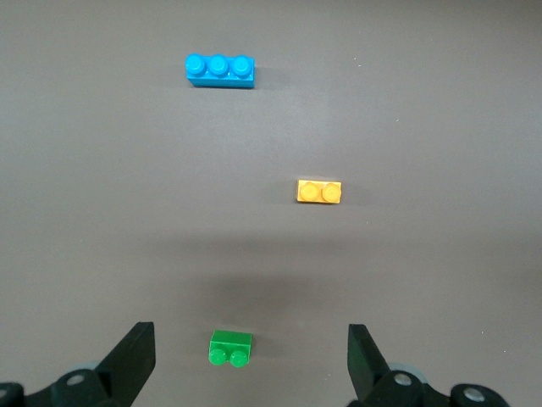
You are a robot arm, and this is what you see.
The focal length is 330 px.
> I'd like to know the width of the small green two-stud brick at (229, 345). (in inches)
It measures about 2.4 inches.
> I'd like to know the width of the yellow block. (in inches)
It measures about 1.2 inches.
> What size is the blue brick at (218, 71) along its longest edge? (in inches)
It comes to about 3.6 inches.
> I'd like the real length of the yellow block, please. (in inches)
Roughly 2.4 inches.
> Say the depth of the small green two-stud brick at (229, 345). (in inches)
19.7 inches.
